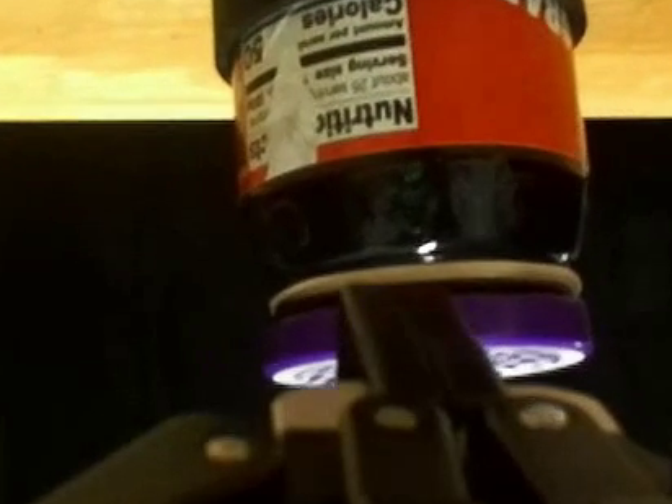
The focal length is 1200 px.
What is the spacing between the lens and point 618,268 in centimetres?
81.8

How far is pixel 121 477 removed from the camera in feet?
0.38

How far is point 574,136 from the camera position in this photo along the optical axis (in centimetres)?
23.4

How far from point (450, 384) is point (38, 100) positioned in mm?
339

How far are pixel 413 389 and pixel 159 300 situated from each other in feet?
1.88

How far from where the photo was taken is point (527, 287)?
0.22 metres

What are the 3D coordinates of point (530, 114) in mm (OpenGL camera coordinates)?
(35, 25, -225)

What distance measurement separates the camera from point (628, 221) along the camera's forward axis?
32.62 inches

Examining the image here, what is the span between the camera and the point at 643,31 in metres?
0.44

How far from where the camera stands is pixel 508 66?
0.738 ft

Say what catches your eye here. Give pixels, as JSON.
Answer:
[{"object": "tan rubber band", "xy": [495, 269]}]

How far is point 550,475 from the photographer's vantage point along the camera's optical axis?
0.12 meters

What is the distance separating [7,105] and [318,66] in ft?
0.86

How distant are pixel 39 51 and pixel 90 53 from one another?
1.8 cm

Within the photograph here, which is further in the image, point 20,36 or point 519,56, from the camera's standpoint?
point 20,36

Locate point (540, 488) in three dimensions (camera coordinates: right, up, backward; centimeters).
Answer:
(1.9, -2.3, -12.1)
